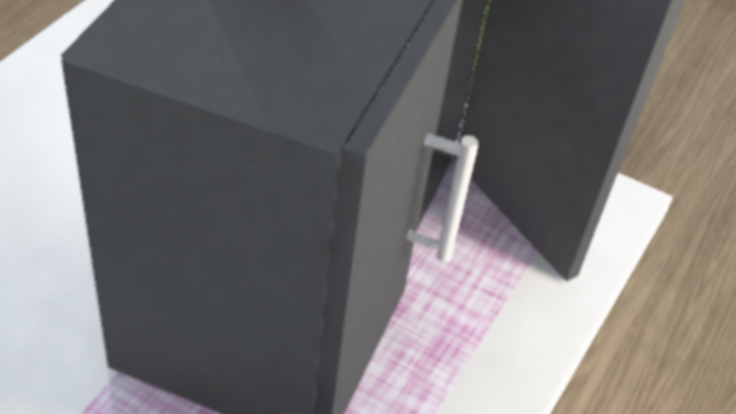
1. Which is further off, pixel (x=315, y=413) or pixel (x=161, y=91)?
Pixel (x=315, y=413)
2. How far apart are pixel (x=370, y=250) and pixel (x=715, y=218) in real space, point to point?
184.4 centimetres
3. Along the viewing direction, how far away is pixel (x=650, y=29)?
74.6 centimetres
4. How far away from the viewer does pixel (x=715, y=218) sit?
236.4 centimetres
